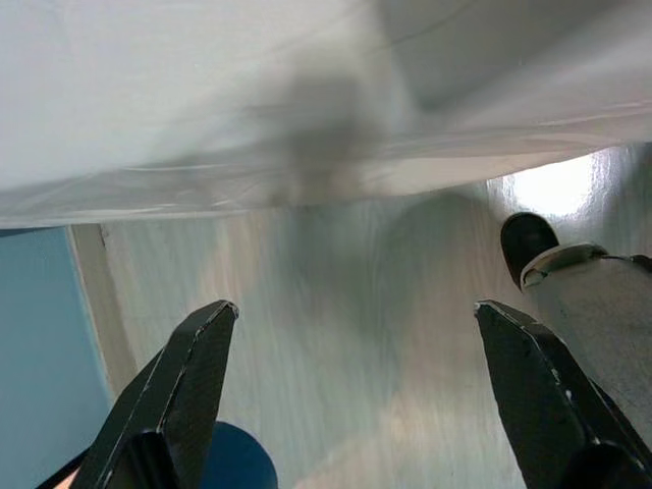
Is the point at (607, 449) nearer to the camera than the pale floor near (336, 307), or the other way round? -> point at (607, 449)
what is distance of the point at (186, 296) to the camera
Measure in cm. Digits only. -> 72.2
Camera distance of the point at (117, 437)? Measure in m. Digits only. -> 0.066
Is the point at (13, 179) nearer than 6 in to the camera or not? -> No.
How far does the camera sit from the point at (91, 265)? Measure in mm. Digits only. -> 749
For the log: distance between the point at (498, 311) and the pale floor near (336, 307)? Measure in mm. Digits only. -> 559
